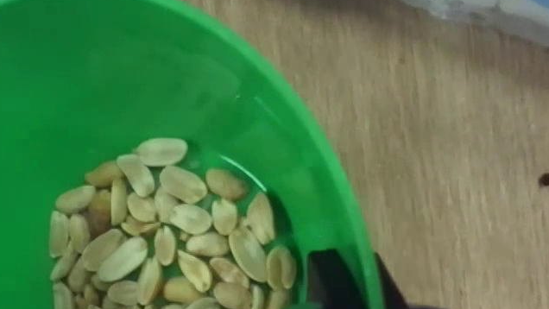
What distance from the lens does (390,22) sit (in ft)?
0.792

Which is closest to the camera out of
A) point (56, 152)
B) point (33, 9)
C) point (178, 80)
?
point (33, 9)

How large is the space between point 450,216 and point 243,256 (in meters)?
0.079

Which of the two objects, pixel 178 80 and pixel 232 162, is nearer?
pixel 178 80

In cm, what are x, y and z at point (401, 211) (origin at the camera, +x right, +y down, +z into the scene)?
(4.8, 2.2, 24.4)

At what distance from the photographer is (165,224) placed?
22.9 cm

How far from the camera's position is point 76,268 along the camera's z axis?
0.764 ft

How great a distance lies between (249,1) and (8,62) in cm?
10.6

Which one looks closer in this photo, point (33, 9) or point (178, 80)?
point (33, 9)

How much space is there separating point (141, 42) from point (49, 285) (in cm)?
11.3

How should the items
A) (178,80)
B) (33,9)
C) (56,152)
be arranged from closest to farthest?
(33,9)
(178,80)
(56,152)

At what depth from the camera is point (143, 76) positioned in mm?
193

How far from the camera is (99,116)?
21.5cm

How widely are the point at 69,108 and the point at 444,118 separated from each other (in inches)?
5.20

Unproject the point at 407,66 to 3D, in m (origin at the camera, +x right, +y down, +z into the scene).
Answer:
(0.048, -0.032, 0.240)

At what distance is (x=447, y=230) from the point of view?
23.9 cm

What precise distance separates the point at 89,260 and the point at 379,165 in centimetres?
11.5

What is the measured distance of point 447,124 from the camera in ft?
0.775

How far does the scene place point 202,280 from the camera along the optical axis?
221mm

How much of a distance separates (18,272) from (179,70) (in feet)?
0.341

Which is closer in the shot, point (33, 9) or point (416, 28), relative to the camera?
point (33, 9)

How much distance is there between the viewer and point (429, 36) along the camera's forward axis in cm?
23.8

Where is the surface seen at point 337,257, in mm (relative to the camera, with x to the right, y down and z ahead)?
(16, 26, 161)
